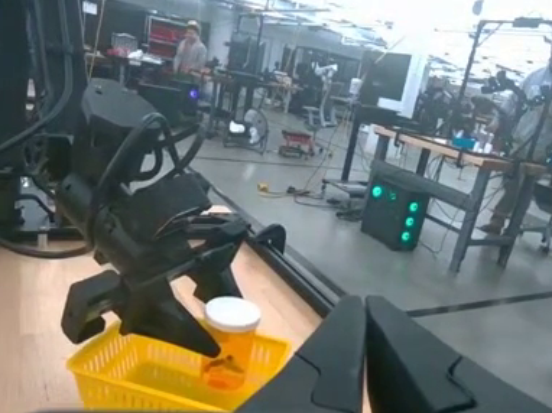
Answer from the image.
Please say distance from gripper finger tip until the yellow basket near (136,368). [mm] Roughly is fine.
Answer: 380 mm
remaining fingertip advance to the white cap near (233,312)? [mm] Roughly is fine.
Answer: 262 mm
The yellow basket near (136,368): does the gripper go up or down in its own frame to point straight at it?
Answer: Down
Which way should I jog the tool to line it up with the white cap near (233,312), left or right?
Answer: Left
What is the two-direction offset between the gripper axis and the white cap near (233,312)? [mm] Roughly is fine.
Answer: Left by 80 mm, down by 142 mm
